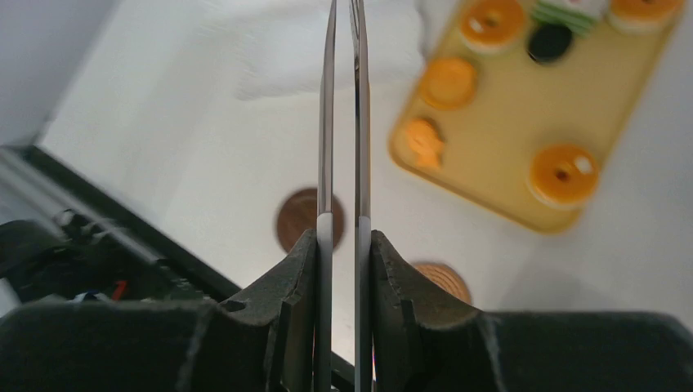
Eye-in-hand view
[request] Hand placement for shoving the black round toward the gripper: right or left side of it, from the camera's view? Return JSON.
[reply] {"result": "right"}
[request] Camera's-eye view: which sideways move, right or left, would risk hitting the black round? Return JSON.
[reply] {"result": "right"}
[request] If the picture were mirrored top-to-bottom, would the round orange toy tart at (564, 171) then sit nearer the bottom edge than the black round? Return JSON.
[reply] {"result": "no"}
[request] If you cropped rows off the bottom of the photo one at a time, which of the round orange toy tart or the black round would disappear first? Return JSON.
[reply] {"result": "the round orange toy tart"}
